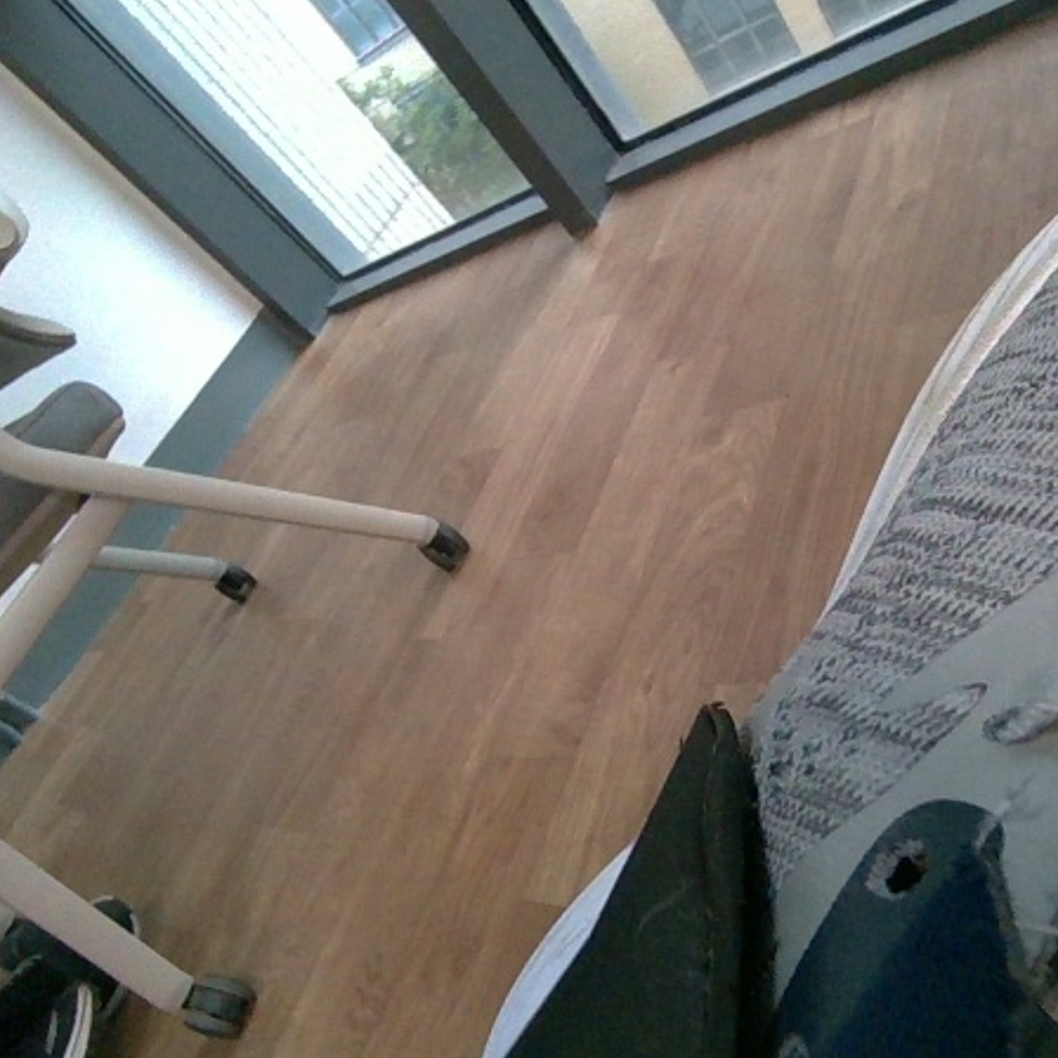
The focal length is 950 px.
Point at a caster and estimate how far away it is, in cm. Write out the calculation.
Position in the image: (218, 1007)
Edges: (188, 996), (249, 1017)
Size in pixels = √((249 − 188)² + (1017 − 996)²) = 65 px
Real size ≈ 5.7 cm
Distance from the camera = focal length × real size ÷ size in pixels = 950 × 5.7 ÷ 65 = 83.3 cm
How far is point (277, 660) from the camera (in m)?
1.232
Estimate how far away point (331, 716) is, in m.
1.075
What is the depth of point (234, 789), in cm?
109.4
